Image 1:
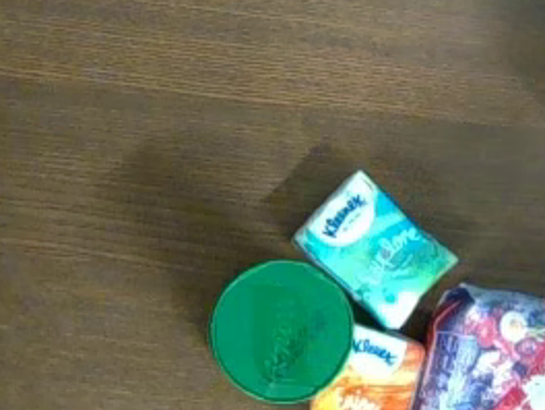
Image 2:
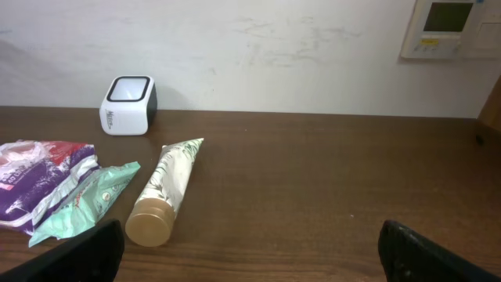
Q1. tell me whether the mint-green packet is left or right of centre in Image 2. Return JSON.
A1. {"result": "left"}

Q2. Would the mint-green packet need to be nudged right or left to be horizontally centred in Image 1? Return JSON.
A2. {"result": "left"}

